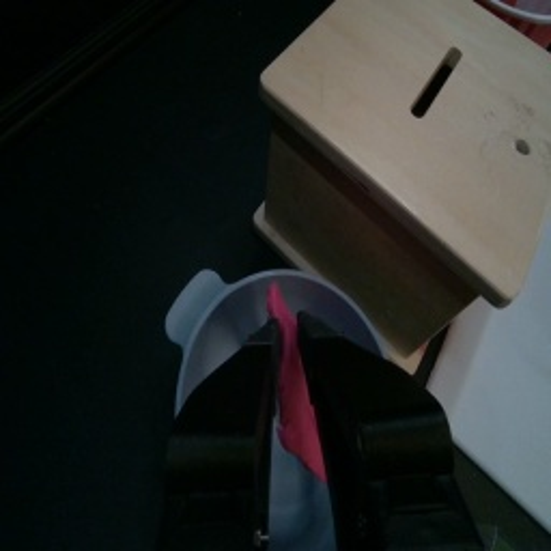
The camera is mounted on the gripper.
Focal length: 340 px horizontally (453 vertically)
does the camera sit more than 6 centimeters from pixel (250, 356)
yep
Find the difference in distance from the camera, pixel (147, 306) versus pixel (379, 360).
approx. 22.1 centimeters
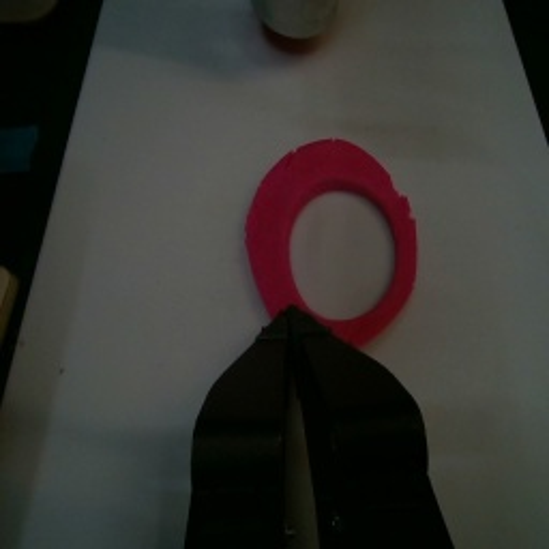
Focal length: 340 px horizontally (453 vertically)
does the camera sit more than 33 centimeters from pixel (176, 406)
nope
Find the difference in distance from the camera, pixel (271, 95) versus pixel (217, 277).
approx. 3.1 centimeters
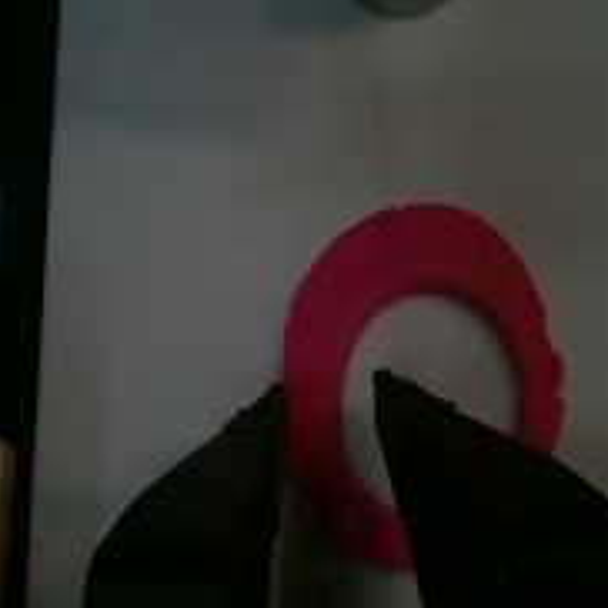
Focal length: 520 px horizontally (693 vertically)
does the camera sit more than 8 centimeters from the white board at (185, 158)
yep
